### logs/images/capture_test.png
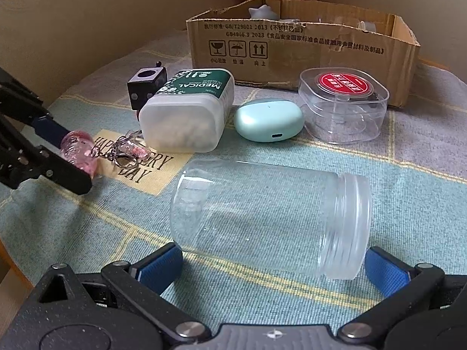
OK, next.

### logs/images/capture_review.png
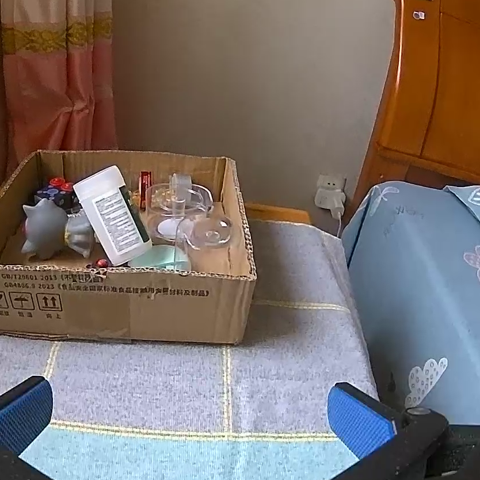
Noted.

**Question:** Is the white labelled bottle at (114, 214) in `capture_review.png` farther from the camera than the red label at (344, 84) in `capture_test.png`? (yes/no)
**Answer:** Yes.

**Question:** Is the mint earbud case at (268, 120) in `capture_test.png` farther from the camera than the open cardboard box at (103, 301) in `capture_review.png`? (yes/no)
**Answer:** No.

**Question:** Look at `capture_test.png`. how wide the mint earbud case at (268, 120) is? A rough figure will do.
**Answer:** 2 in.

